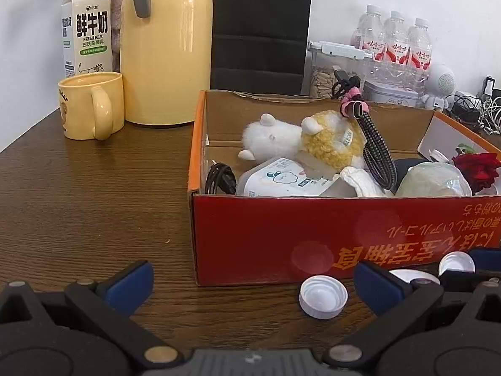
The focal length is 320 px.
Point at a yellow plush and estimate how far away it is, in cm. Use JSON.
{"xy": [332, 139], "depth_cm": 23.6}
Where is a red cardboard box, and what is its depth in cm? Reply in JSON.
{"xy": [246, 241], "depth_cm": 17.5}
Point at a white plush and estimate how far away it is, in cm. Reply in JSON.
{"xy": [269, 138], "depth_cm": 30.3}
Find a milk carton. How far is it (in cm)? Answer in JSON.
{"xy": [86, 4], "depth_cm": 40.1}
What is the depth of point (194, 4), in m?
0.377
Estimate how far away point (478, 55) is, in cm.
64.4
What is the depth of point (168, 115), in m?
0.428
